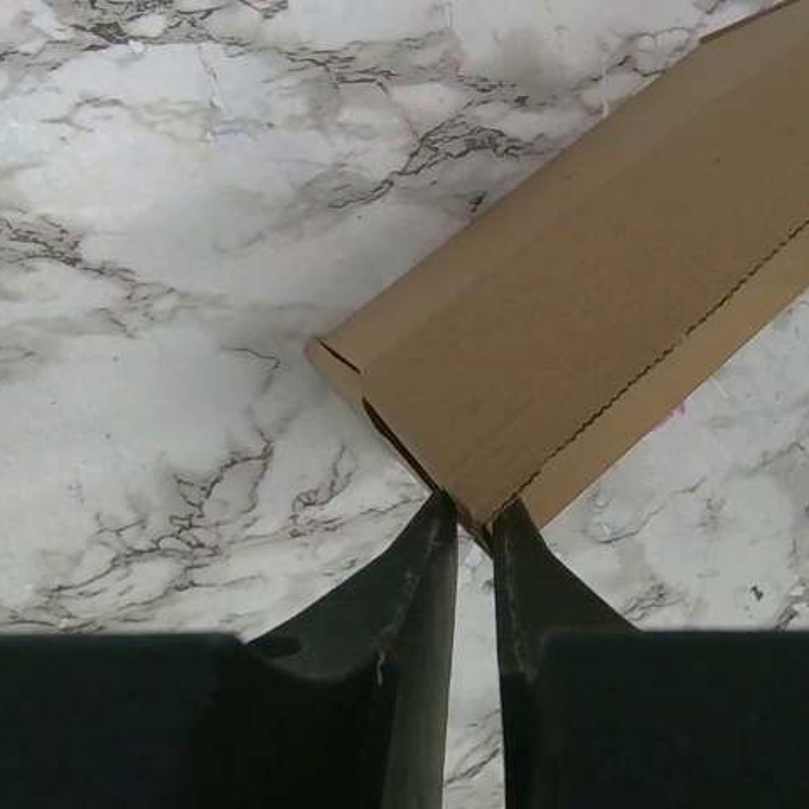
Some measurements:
how far forward must the claw go to be level with the cardboard near (541,341)
In metres, please.
Answer:
0.017 m in the pointing direction.
Please check if the fingers are aligned to the cardboard near (541,341) within 0.02 m. Return a boolean.
Answer:
False
